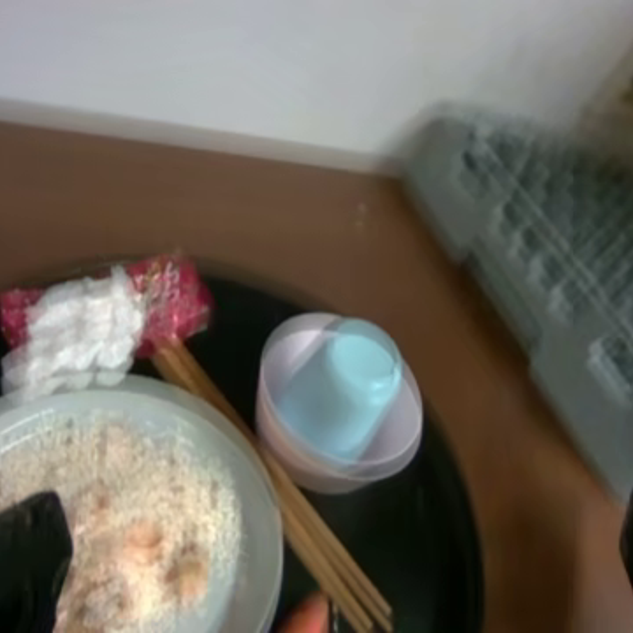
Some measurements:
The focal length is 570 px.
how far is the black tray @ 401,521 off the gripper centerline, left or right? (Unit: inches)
1.5 in right

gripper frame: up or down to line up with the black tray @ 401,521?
Down

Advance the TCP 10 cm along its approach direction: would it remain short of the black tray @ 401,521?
Yep

